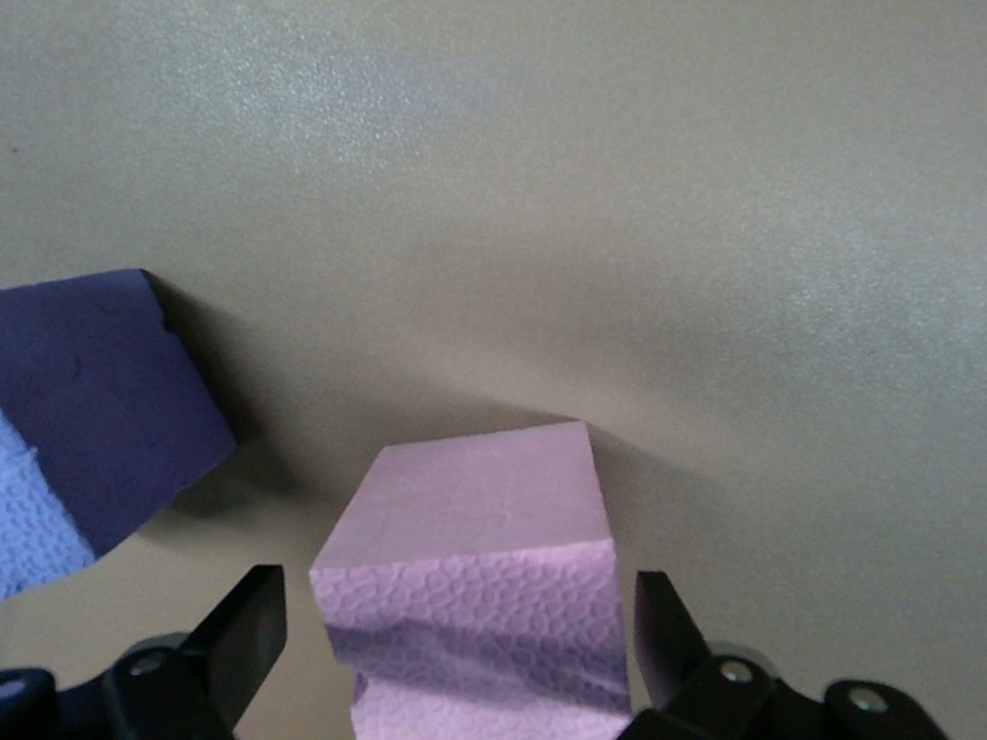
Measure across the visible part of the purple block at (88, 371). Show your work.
Real span ≈ 5.7 cm
Edges: (40, 284), (162, 505)
Span in pixels = √((162 − 40)² + (505 − 284)²) = 252 px
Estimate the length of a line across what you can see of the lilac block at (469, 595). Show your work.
Real span ≈ 5.8 cm
Edges: (323, 616), (615, 576)
Span in pixels = √((615 − 323)² + (616 − 576)²) = 295 px
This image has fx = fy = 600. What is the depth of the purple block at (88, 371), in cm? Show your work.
Distance from the camera = focal length × real span ÷ span in pixels = 600 × 5.7 ÷ 252 = 13.6 cm
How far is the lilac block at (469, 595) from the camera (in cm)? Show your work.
Distance from the camera = focal length × real span ÷ span in pixels = 600 × 5.8 ÷ 295 = 11.8 cm
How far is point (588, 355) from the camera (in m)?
0.164
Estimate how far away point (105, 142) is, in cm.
15.9
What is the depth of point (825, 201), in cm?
14.9
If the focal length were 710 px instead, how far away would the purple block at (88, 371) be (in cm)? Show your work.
Distance from the camera = focal length × real span ÷ span in pixels = 710 × 5.7 ÷ 252 = 16.1 cm
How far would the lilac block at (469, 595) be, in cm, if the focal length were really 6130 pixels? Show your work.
Distance from the camera = focal length × real span ÷ span in pixels = 6130 × 5.8 ÷ 295 = 120.5 cm
